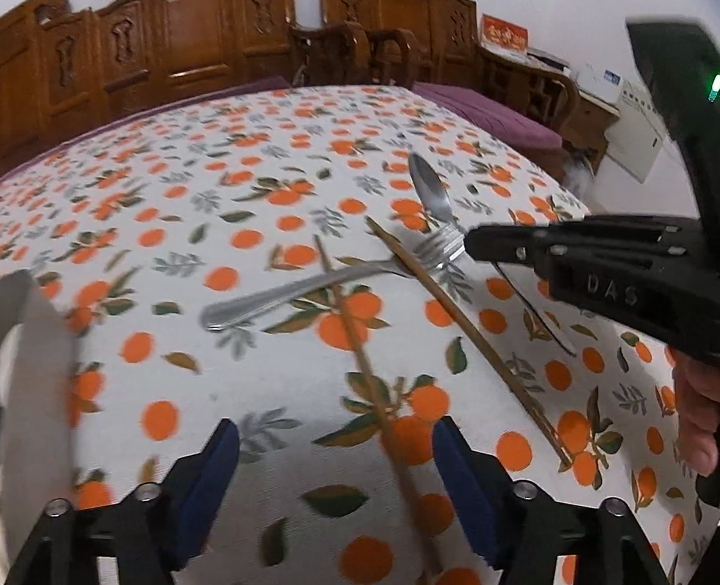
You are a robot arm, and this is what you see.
Q1. Which lies at the greater depth: the surface at (395, 189) or the surface at (375, 478)? Answer in JSON.
A1. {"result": "surface at (395, 189)"}

Q2. From this vantage point, how far off is the surface at (308, 184) in cm? Answer in JSON.
A2. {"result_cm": 28.5}

Q3. how far the surface at (395, 189) from the surface at (551, 174)
[cm] Answer in JSON.
A3. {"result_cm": 103.0}

Q4. Estimate the distance between the camera and the surface at (538, 457). [cm] Answer in JSON.
A4. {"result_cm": 14.0}

Q5. Check whether the distance from the camera to the surface at (151, 424) is below 20 cm. Answer in JSON.
A5. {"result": true}

Q6. From this vantage point, how far off is the surface at (567, 341) in cm? Answer in JSON.
A6. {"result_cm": 19.6}

Q7. Find the distance between the surface at (567, 341) and the surface at (375, 478). [cm] Answer in JSON.
A7. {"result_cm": 15.6}

Q8. What's the depth to the surface at (551, 174) in cm? Answer in JSON.
A8. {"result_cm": 101.9}

